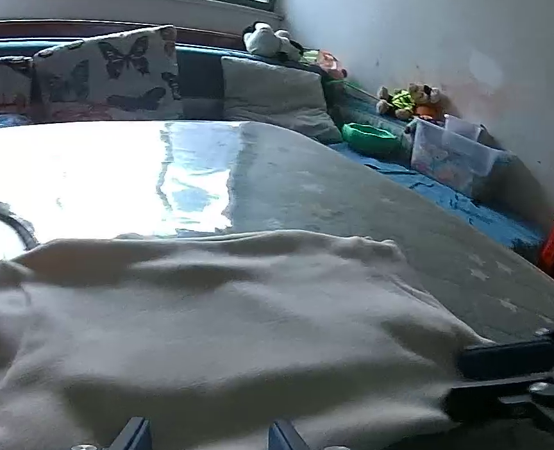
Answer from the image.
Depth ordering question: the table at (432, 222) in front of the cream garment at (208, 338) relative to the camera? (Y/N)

N

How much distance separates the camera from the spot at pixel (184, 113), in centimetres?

209 centimetres

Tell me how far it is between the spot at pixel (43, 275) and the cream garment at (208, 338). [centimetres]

9 centimetres

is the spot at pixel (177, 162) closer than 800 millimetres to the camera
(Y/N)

Y

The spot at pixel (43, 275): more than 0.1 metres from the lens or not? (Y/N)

Y

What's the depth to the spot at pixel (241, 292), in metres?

0.23 metres

